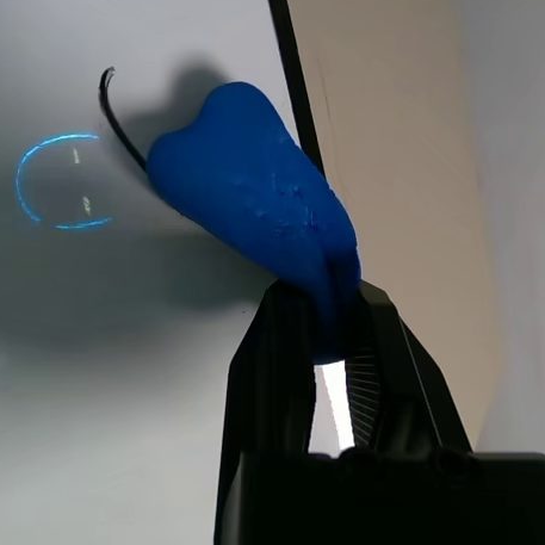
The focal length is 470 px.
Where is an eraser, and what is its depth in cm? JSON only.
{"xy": [251, 192], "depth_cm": 11.6}
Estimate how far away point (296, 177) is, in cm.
11.9
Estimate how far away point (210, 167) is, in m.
0.114
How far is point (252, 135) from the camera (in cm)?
11.6
